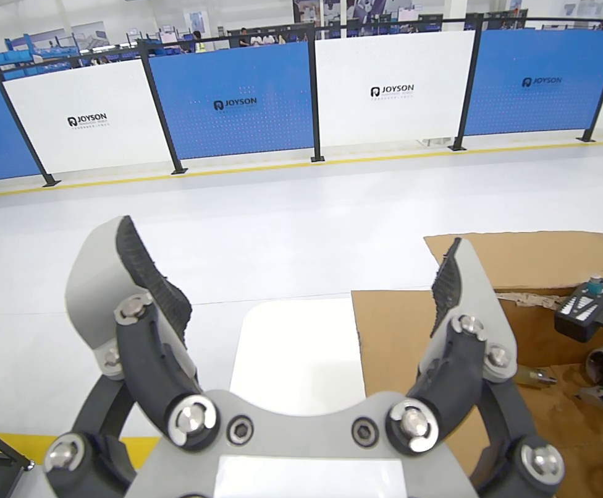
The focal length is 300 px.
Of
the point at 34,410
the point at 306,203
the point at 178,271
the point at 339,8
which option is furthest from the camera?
the point at 339,8

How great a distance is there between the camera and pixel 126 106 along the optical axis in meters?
2.557

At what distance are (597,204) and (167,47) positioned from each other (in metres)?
3.673

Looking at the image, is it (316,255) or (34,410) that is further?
(316,255)

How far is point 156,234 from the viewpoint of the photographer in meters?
1.988

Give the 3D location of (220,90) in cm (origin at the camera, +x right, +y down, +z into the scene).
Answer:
(-73.3, -142.3, 253.6)

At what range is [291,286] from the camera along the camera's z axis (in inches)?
60.08

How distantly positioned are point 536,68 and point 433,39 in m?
1.067

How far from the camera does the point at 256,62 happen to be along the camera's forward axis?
7.927 feet

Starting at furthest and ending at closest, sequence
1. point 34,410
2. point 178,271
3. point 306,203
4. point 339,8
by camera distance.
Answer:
1. point 339,8
2. point 306,203
3. point 178,271
4. point 34,410

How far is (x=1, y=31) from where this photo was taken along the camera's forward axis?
290.46 inches

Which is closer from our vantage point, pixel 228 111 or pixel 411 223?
pixel 411 223

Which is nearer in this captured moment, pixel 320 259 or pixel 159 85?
pixel 320 259

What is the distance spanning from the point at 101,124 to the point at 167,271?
1.960 meters

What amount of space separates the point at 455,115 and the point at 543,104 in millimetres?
901

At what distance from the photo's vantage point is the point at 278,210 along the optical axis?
2153 millimetres

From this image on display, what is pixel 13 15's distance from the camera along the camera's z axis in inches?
283.78

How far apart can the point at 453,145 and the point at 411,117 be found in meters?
0.583

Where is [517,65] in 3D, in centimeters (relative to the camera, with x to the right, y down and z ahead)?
(198.1, -166.5, 248.7)

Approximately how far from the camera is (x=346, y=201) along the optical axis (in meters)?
2.209

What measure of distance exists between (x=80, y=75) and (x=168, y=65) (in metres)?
0.794

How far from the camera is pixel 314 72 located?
2.481 m

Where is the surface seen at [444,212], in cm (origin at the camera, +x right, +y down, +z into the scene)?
(98.9, -25.1, 202.5)
